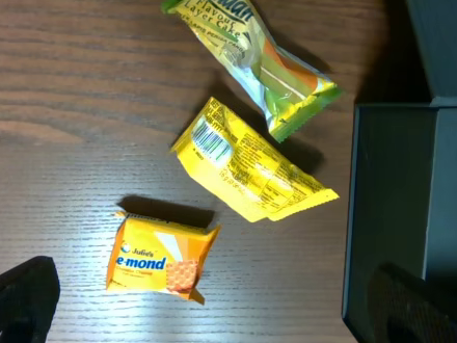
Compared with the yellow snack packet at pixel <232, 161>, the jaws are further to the left in the image.
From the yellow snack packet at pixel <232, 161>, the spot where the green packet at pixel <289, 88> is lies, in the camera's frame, 3.5 centimetres right, 4.6 centimetres up and 0.8 centimetres back.
